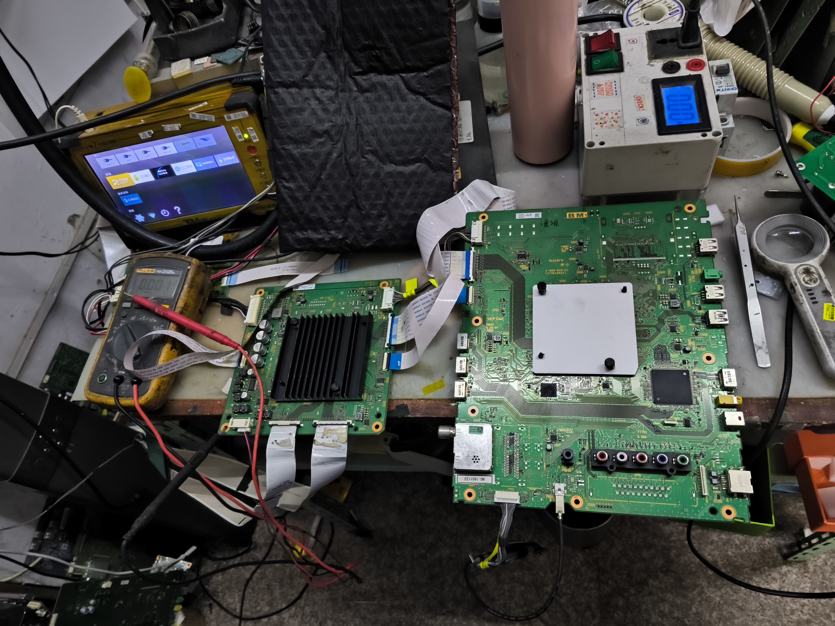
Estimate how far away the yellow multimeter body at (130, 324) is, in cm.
59.7
